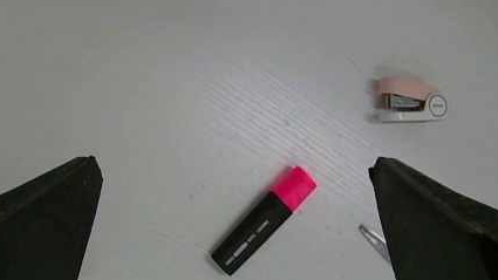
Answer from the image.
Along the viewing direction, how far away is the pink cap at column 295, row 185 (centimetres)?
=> It's roughly 38.5 centimetres from the lens.
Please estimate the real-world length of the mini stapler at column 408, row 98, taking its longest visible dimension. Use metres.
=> 0.060 metres or so.
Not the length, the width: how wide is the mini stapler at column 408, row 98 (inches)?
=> Approximately 1.5 inches.
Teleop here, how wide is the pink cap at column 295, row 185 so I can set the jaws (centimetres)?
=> The pink cap at column 295, row 185: about 3.0 centimetres.
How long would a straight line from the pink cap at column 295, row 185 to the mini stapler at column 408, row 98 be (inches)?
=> About 5.3 inches apart.
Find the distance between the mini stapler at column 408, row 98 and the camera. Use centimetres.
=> Somewhere near 42.1 centimetres.
